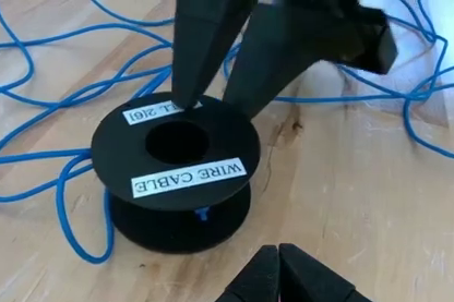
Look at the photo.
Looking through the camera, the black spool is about 13.3 centimetres away.
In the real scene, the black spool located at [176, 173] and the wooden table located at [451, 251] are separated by 13.2 centimetres, point to point.
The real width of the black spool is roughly 5.9 centimetres.
